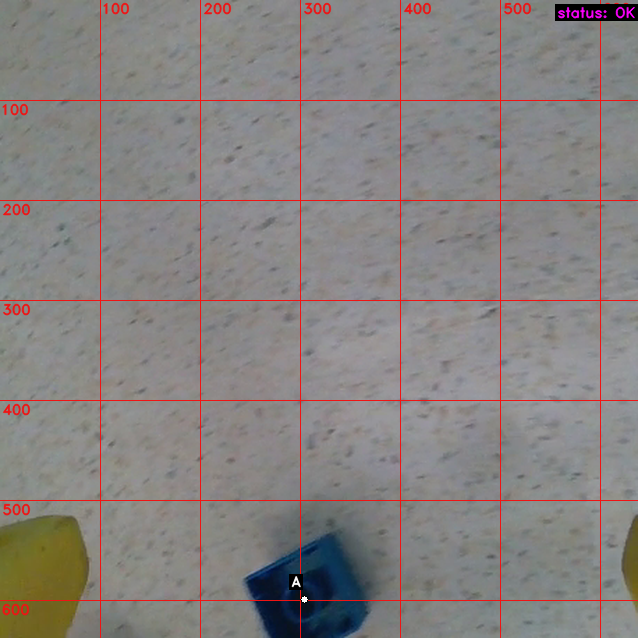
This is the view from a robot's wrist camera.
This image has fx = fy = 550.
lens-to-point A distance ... 19.1 centimeters
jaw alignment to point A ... 1.6 centimeters left / 9.4 centimeters down
